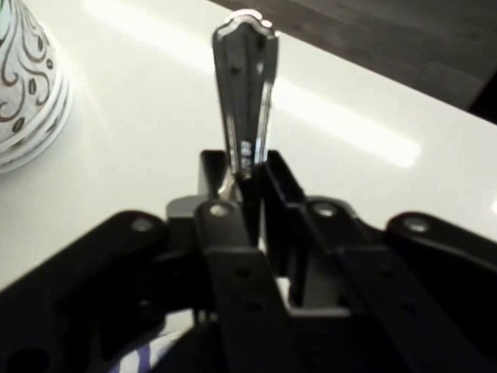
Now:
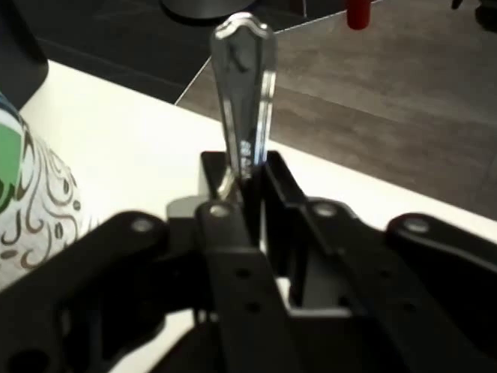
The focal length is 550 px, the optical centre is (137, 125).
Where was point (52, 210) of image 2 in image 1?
[27, 65]
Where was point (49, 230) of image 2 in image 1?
[23, 84]
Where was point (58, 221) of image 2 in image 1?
[31, 77]
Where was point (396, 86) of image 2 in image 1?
out of view
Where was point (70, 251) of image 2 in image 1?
on the gripper
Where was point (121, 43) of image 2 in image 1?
out of view
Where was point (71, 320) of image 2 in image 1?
on the gripper
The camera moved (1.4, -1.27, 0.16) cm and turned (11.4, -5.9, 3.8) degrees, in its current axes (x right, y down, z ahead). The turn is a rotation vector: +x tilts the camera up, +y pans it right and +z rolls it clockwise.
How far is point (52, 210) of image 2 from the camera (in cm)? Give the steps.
Match in image 1: (27, 65)
Lens distortion: small
Without the rotation = (27, 65) rotated by (-11.4, 5.9, -3.8) degrees = (85, 180)
Shift in x = 85 − 52 = 33 px
Pixels from centre = 85 − 137 = -52 px
Depth = (focal length × move right − pixels from centre × move ahead) / shift = (550 × 1.4 − (-52) × 0.16) / 33 = (770 − (-8.32)) / 33 = 778.32 / 33 = 23.6 cm
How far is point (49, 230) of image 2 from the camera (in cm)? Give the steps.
Match in image 1: (23, 84)
Lens distortion: small
Without the rotation = (23, 84) rotated by (-11.4, 5.9, -3.8) degrees = (82, 199)
Shift in x = 82 − 49 = 33 px
Pixels from centre = 82 − 137 = -55 px
Depth = (focal length × move right − pixels from centre × move ahead) / shift = (550 × 1.4 − (-55) × 0.16) / 33 = (770 − (-8.8)) / 33 = 778.8 / 33 = 23.6 cm
